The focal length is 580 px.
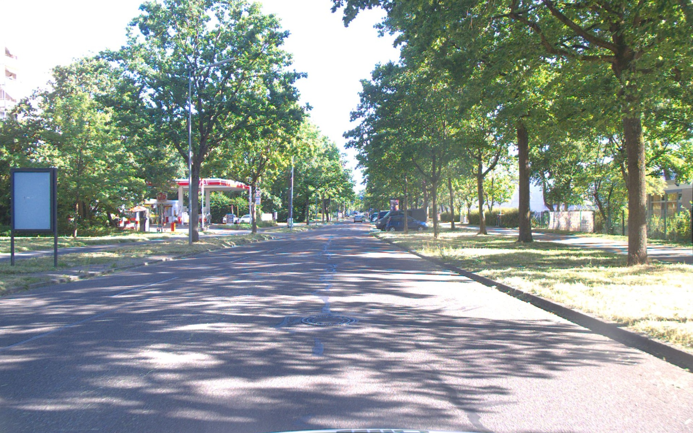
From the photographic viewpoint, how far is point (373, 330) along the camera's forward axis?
7.82 metres

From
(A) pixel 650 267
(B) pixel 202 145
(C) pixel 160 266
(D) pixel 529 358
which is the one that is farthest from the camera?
(B) pixel 202 145

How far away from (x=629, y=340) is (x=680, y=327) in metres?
0.60

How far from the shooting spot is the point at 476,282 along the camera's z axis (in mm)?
13725

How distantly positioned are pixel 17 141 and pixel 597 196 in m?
41.3

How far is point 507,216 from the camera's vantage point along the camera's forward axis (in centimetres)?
5963

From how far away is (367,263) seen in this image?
60.7 ft

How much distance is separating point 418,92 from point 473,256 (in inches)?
327

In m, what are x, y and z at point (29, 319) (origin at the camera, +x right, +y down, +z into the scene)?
(-5.28, 1.66, 9.52)

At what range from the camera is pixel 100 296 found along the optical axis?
12.2 m

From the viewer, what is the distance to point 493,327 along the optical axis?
321 inches

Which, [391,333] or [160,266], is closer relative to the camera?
[391,333]

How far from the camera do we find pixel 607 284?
11.6 m

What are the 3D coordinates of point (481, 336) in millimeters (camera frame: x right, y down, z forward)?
(1676, 1525, 7554)

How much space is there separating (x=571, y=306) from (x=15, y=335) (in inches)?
331

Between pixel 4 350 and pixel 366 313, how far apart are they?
483 centimetres

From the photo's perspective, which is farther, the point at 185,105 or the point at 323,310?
the point at 185,105

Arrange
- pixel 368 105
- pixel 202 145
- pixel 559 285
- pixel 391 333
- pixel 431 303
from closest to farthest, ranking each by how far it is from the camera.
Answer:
pixel 391 333, pixel 431 303, pixel 559 285, pixel 202 145, pixel 368 105

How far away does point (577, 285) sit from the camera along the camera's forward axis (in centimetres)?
1147

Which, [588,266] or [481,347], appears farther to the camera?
[588,266]

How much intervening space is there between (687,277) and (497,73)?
6.00m

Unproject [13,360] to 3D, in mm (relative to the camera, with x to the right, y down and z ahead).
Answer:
(-3660, 1518, 6296)

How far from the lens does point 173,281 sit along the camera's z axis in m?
14.2
